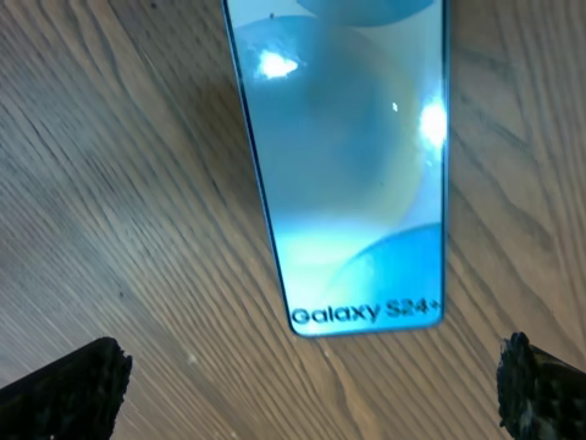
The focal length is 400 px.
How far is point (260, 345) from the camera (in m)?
0.21
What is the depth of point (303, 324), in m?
0.19
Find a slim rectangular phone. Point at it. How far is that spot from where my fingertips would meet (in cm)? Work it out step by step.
Where the fingertips would meet: pixel (314, 361), depth: about 9.5 cm
Slim rectangular phone: pixel (340, 61), depth: about 13.9 cm
Ahead = object depth - fingertip depth = 13.9 - 9.5 = 4.4 cm
Right of the fingertips: about 0.8 cm
Down from the fingertips: about -9.0 cm
Straight-line distance = sqrt(ahead^2 + right^2 + down^2) = sqrt(4.4^2 + 0.8^2 + (-9.0)^2) = 10.0 cm
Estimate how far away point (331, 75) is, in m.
0.14
